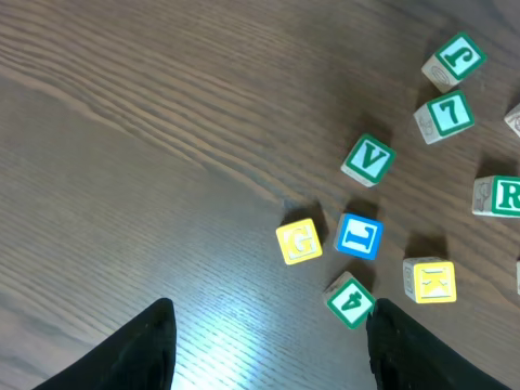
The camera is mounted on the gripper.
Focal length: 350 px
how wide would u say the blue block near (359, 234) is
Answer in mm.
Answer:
Best guess: 32 mm.
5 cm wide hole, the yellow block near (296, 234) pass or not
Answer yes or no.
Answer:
Yes.
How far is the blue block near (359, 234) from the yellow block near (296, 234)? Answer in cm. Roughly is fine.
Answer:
Best guess: 5 cm.
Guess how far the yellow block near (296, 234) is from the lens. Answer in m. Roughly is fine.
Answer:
Around 0.28 m.
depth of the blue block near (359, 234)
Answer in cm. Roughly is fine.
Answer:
Looks like 27 cm.
